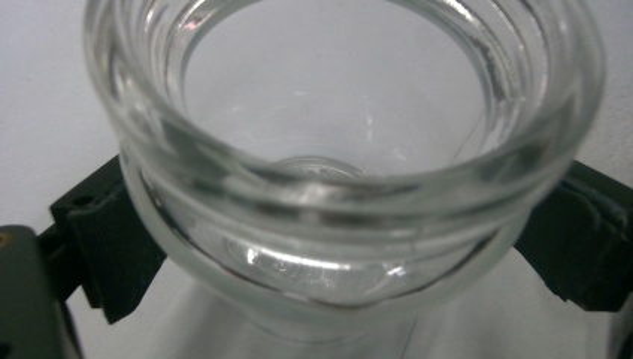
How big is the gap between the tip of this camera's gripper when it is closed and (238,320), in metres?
0.063

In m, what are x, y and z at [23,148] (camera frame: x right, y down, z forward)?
(-0.129, -0.014, 0.141)

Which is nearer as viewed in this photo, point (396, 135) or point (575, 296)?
point (575, 296)

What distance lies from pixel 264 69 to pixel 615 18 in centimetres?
23.3

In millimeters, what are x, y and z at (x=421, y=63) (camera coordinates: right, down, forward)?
(58, -64, 179)

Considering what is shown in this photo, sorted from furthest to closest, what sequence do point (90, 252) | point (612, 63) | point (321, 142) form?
point (612, 63) > point (321, 142) > point (90, 252)

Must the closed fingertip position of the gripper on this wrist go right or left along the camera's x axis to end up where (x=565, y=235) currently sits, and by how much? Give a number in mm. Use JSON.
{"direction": "right", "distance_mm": 47}

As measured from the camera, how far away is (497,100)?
0.553ft

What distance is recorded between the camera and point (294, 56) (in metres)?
0.177

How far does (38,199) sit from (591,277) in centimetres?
18.1

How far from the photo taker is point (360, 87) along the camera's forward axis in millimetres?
170

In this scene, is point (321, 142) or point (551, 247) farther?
point (321, 142)

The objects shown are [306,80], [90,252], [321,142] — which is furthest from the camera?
[306,80]

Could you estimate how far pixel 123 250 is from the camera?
0.222ft

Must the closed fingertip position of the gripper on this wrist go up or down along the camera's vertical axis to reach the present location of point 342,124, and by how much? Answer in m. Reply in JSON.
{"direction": "up", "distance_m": 0.022}

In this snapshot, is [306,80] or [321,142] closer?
[321,142]

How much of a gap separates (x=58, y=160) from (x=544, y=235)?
17.7 cm

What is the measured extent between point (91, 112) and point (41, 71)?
4.2cm

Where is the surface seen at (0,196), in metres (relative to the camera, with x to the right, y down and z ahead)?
(-0.128, 0.007, 0.130)

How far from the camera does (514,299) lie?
0.123m

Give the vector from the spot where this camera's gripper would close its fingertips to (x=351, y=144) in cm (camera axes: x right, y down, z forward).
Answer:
(1.1, -1.1, 4.0)

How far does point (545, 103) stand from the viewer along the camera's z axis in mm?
167

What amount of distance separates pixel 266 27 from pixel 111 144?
0.342 feet

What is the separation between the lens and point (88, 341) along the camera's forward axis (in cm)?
10.8

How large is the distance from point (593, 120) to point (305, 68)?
0.498 ft

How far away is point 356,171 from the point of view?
13.7 centimetres

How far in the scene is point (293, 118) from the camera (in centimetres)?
15.6
